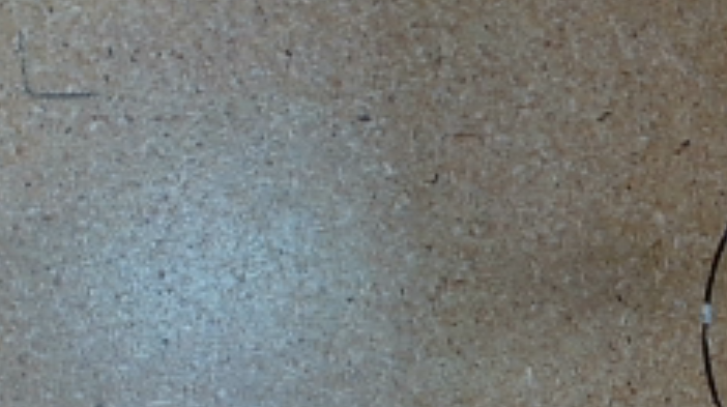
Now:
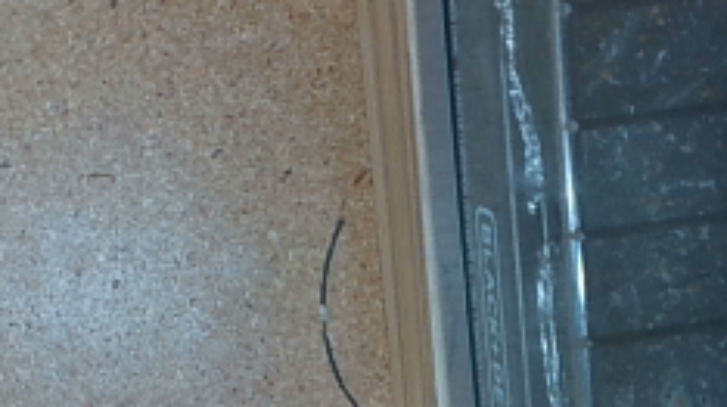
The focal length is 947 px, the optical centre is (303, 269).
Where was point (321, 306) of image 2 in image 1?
[704, 305]
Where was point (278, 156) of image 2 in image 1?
[676, 124]
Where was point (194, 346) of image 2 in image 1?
[549, 341]
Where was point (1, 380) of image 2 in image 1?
[331, 362]
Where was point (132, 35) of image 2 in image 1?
out of view
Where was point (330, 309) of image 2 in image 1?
[715, 309]
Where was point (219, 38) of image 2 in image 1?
out of view
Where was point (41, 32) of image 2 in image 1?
out of view
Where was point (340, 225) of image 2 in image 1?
out of view
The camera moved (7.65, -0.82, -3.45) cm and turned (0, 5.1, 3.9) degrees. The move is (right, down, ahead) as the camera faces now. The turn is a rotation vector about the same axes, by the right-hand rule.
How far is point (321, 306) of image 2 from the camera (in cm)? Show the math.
Same point in image 1: (704, 305)
Lens distortion: small
Without the rotation = (704, 305) rotated by (0, -5.1, -3.9) degrees = (609, 280)
Disparity in x = 609 - 321 = 288 px
Pixels from centre = 609 - 303 = 306 px
Depth = (focal length * move right - pixels from centre * move ahead) / disparity = (947 * 7.65 - 306 * (-3.45)) / 288 = (7244.55 - (-1055.7)) / 288 = 8300.25 / 288 = 28.8 cm
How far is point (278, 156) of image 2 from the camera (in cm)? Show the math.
Same point in image 1: (676, 124)
Lens distortion: small
Without the rotation = (676, 124) rotated by (0, -5.1, -3.9) degrees = (571, 107)
Disparity in x = 571 - 278 = 293 px
Pixels from centre = 571 - 303 = 268 px
Depth = (focal length * move right - pixels from centre * move ahead) / disparity = (947 * 7.65 - 268 * (-3.45)) / 293 = (7244.55 - (-924.6)) / 293 = 8169.15 / 293 = 27.9 cm
